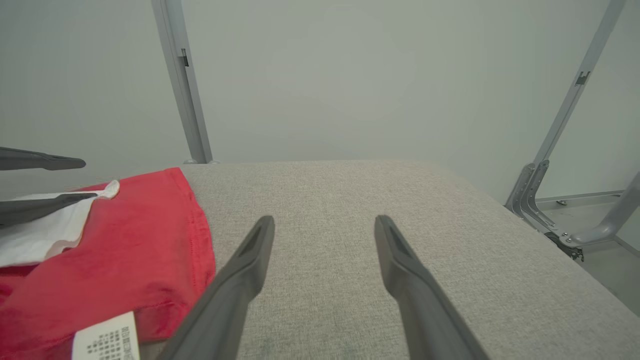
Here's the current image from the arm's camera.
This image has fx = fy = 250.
- Compute the depth of point (541, 151) in camera coordinates. Use m.
= 0.716
- camera to point (544, 217) longer than camera to point (147, 168)? Return a boolean.
= True
- What distance separates point (278, 189) from the camera in m?
= 0.295
